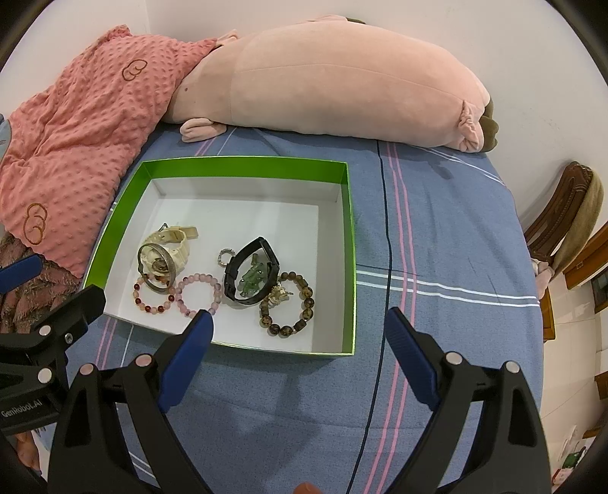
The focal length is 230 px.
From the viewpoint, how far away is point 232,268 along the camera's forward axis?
0.248 meters

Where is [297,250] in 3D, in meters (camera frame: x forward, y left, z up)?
(0.279, 0.003, -0.003)

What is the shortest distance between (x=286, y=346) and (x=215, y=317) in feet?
0.271

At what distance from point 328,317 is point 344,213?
11.2cm

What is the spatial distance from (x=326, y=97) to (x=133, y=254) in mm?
363

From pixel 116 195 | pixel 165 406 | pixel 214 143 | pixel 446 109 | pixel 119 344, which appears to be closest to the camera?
pixel 165 406

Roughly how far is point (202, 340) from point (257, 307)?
14.9 cm

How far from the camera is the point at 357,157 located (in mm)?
370

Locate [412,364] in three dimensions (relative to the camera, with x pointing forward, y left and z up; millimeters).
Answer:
(79, -46, -47)

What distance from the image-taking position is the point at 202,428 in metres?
0.176

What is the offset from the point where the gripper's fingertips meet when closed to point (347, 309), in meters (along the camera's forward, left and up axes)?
(0.064, -0.040, -0.015)

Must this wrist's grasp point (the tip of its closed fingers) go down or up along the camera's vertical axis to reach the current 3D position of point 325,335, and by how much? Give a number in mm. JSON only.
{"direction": "down", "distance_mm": 53}

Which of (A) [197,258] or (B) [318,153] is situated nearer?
(A) [197,258]

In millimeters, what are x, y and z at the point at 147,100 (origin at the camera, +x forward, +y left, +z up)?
(301, 285, 276)

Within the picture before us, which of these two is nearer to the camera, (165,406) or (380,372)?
(165,406)

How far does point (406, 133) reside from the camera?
34.3 cm

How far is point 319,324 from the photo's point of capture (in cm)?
23.7

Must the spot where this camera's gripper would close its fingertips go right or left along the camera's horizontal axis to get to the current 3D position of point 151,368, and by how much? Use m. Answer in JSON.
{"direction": "left", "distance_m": 0.055}

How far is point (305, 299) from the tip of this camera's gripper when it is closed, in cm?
11.6

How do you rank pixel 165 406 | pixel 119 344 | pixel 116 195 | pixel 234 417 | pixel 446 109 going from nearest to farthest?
pixel 165 406 → pixel 234 417 → pixel 119 344 → pixel 446 109 → pixel 116 195

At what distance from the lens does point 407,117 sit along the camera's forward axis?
31.0cm

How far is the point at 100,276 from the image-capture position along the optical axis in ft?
0.645

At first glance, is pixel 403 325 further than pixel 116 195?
No

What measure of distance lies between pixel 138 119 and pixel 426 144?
540 millimetres

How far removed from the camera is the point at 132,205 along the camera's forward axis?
250 millimetres

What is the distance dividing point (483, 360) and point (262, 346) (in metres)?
0.282

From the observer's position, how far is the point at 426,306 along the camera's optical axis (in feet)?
0.816
